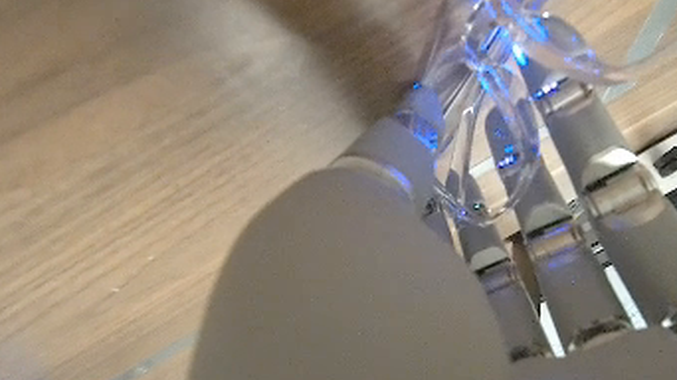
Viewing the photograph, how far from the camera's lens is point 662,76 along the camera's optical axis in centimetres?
24.2

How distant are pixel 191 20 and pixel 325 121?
0.054 metres

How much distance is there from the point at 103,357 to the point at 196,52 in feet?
0.614

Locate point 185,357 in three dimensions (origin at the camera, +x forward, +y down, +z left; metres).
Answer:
(0.299, 0.103, 0.099)

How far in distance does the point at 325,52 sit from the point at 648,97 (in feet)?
0.835

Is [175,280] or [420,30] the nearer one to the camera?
[420,30]

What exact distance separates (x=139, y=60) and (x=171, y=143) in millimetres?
27

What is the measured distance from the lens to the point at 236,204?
16.1 centimetres

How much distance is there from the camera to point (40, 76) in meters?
0.094

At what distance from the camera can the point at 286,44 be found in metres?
0.111

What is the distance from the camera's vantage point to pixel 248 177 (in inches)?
5.91

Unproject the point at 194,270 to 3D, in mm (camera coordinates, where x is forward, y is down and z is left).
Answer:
(193, 32, 58)

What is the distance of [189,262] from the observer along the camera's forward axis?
18.3cm

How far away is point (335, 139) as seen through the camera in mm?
152

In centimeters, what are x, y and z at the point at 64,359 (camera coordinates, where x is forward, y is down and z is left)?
(21.3, 7.1, 12.1)

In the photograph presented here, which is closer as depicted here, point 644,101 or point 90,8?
point 90,8

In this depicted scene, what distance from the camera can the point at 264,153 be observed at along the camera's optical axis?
0.469 feet

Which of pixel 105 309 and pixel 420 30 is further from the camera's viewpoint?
pixel 105 309

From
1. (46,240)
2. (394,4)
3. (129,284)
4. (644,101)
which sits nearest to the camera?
(394,4)

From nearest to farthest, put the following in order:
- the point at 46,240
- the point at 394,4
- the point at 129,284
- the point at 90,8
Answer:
the point at 90,8 < the point at 394,4 < the point at 46,240 < the point at 129,284

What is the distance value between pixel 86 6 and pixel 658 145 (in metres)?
0.468

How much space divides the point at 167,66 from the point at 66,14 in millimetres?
19

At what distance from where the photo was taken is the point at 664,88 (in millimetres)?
264
